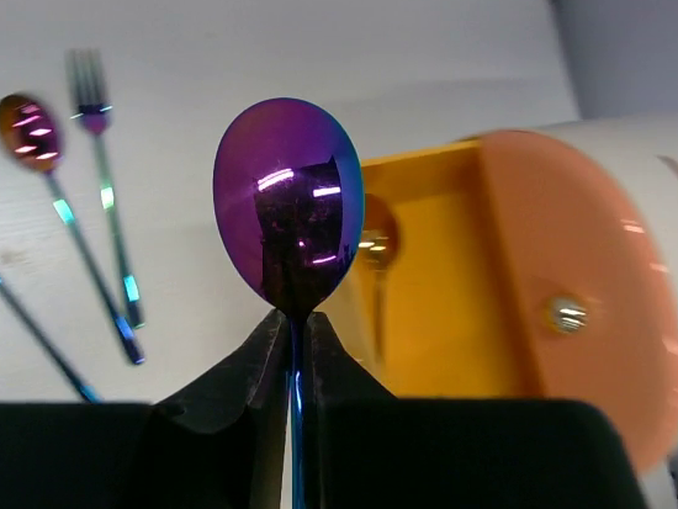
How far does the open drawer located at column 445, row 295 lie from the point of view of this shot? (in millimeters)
327

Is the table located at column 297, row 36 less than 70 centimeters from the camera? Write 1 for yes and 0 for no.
1

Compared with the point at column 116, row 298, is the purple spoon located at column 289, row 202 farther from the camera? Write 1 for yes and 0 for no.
0

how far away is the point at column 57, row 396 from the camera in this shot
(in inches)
13.0

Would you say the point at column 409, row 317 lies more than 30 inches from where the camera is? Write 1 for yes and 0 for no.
0

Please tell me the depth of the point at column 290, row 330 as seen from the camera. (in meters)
0.130

